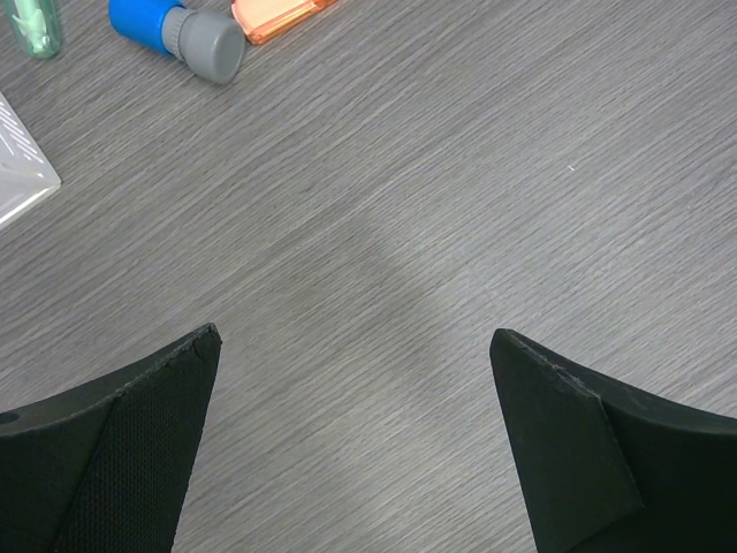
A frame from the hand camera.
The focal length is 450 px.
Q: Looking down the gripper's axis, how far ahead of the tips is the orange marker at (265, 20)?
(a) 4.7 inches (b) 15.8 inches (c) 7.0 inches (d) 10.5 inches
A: (c)
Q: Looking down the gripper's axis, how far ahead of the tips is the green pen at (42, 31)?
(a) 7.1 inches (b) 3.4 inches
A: (a)
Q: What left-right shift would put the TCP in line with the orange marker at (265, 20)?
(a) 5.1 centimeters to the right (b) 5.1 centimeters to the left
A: (b)
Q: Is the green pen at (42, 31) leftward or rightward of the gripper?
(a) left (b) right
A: (a)
